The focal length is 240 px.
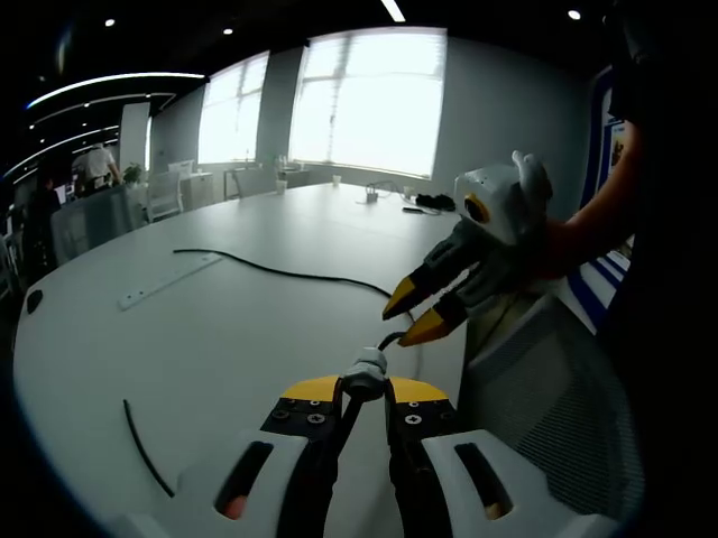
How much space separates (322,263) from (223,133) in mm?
4318

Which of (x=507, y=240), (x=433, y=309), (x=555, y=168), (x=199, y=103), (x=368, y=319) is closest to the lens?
(x=507, y=240)

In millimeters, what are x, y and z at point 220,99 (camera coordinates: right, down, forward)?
(-2679, -3258, 2973)

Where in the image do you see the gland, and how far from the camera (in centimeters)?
(365, 371), 10.9 centimeters

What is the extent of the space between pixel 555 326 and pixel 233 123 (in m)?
4.557

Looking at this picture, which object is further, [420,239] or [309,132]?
[309,132]

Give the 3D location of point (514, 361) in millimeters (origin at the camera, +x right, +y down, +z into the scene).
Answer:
(192, 113, 243)

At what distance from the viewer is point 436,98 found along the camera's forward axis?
194.8 centimetres

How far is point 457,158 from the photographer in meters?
2.069

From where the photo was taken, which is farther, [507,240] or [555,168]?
[555,168]

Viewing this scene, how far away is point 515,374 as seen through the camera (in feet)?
0.757

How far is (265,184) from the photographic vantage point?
1439 millimetres

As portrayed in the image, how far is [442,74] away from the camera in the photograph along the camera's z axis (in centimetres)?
174.9

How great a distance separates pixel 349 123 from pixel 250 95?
1996 millimetres

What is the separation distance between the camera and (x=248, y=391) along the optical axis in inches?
9.39

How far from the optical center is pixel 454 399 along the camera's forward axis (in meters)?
0.262

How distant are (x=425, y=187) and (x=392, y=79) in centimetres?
137.7

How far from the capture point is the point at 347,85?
7.388 feet
